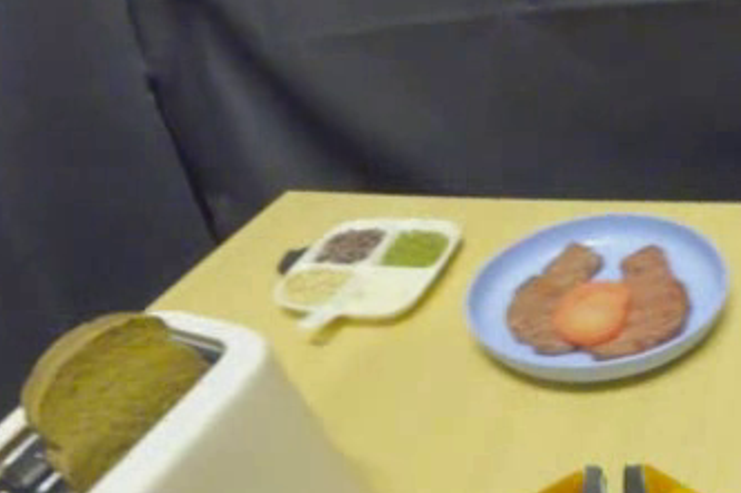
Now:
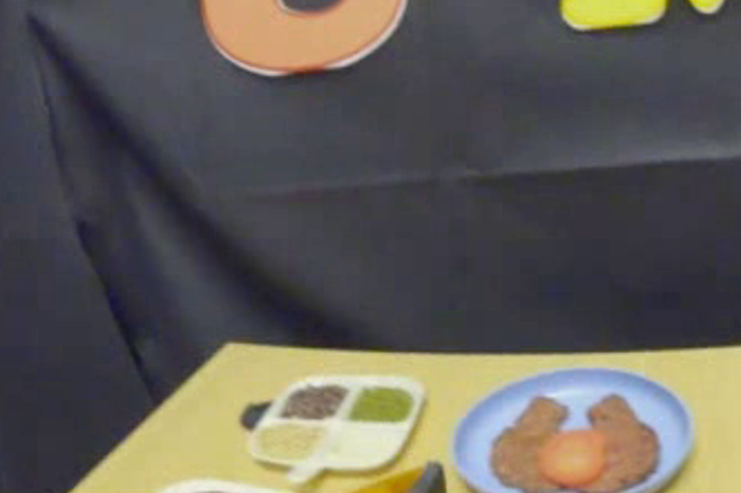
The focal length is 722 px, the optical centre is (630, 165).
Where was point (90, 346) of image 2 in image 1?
[158, 202]
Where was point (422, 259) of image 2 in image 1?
[485, 104]
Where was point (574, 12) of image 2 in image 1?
out of view
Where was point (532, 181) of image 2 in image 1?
[597, 20]
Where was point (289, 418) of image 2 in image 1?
[321, 262]
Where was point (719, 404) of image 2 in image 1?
out of view
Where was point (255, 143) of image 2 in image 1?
out of view
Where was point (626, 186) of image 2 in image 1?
[695, 26]
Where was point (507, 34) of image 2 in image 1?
out of view
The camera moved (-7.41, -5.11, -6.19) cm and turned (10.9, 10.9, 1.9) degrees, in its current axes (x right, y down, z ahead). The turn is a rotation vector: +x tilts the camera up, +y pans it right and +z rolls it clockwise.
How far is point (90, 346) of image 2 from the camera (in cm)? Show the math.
Same point in image 1: (158, 202)
Lens distortion: too large to triangulate
Depth ~ 79.0 cm
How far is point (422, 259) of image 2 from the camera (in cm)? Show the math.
Same point in image 1: (485, 104)
Lens distortion: too large to triangulate
Depth ~ 85.8 cm
